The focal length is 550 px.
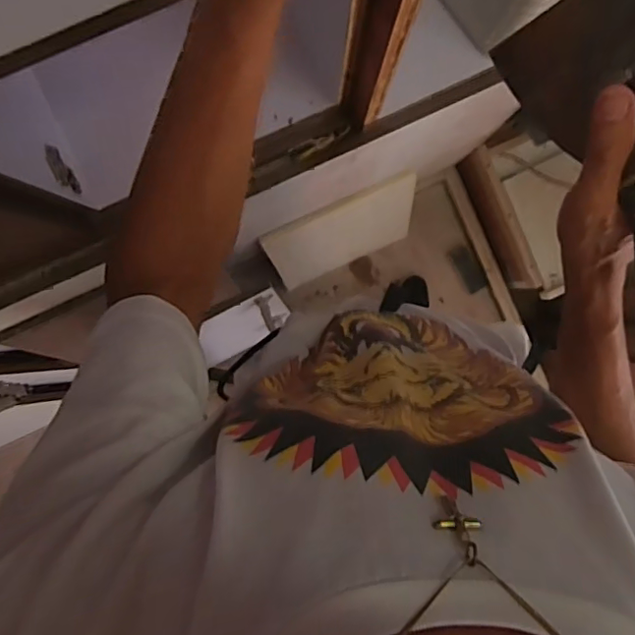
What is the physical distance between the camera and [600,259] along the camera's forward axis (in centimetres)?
32.7

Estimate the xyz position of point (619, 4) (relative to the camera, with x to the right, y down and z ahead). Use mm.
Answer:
(147, -151, 262)

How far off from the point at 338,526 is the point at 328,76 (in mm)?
600

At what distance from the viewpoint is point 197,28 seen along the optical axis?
0.972 feet

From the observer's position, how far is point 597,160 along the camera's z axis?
0.933 ft

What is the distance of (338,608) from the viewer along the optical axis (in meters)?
0.179

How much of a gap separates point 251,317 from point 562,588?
3.156 feet

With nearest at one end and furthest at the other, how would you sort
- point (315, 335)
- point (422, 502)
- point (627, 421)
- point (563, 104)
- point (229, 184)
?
point (422, 502) → point (563, 104) → point (229, 184) → point (627, 421) → point (315, 335)

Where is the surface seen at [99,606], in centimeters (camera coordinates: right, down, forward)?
(-7.6, 10.2, 19.6)

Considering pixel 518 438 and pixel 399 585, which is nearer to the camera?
pixel 399 585

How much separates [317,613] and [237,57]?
0.865ft

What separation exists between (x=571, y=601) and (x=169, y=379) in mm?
216

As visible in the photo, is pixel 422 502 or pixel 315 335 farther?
pixel 315 335

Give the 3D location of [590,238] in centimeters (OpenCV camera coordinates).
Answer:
(16.0, -4.6, 31.4)

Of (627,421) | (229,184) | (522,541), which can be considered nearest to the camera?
(522,541)

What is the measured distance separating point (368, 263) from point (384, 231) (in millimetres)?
206

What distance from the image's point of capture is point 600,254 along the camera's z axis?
12.68 inches

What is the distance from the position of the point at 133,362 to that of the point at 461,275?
47.85 inches

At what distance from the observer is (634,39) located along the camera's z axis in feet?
0.863

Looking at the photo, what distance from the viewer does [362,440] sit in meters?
0.269

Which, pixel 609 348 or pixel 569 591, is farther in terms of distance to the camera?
pixel 609 348

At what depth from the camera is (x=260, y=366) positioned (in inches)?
19.13

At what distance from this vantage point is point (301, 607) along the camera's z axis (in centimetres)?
18.0
